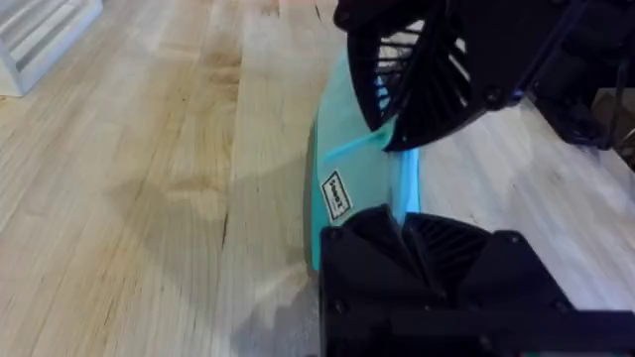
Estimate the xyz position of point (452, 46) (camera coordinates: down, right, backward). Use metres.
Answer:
(-0.056, 0.057, -0.149)

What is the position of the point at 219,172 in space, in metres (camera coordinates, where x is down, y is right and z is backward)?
(-0.008, -0.078, -0.297)

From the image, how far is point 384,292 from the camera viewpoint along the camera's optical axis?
130mm

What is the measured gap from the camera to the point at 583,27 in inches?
16.43

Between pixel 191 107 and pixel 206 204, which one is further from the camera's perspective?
pixel 191 107

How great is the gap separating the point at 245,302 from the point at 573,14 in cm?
21.5

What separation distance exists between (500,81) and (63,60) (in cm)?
39.5

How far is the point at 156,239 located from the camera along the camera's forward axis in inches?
9.72

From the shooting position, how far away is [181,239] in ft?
0.82

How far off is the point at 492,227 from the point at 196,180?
0.25m

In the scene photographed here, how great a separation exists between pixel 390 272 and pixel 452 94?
0.258 feet

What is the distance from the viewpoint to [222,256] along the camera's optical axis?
0.25 m

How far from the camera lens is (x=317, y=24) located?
514 mm

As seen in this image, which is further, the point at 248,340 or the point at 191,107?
the point at 191,107

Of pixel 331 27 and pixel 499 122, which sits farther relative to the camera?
pixel 331 27

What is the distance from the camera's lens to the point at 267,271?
0.25m

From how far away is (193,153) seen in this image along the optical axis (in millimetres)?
306

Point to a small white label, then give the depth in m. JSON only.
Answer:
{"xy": [337, 194], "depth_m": 0.216}
